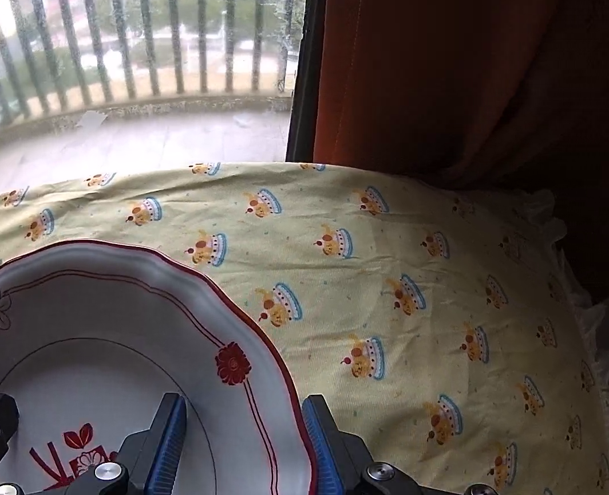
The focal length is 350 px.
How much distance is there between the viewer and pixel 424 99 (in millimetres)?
343

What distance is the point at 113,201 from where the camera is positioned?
0.329 meters

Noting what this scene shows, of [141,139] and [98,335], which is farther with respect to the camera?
[141,139]

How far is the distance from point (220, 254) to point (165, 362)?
7.87 inches

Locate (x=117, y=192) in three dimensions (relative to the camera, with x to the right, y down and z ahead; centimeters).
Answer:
(-19.5, -6.6, 33.6)

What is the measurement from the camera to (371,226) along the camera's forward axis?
0.359m

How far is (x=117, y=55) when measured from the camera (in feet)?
5.089

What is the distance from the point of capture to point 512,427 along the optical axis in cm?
24.8

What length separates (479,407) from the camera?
0.255 meters

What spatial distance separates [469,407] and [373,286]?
5.37 inches

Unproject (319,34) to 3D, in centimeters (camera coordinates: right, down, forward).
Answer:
(3.3, -29.4, 42.1)

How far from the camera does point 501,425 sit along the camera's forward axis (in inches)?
9.76

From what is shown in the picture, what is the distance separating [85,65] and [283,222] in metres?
1.967

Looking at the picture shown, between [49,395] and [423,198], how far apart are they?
39.6 centimetres

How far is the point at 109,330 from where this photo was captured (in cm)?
11.7

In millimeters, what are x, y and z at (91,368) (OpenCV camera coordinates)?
(-84, 46, 115)

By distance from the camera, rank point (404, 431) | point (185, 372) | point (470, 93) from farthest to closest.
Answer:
point (470, 93) → point (404, 431) → point (185, 372)

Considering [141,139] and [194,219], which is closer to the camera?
[194,219]

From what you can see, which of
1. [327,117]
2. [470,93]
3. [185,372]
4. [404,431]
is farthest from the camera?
[327,117]

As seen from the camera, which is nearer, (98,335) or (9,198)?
(98,335)

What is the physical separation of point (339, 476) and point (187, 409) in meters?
0.063

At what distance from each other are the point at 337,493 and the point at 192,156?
1.637 meters

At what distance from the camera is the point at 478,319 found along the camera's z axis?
0.315m
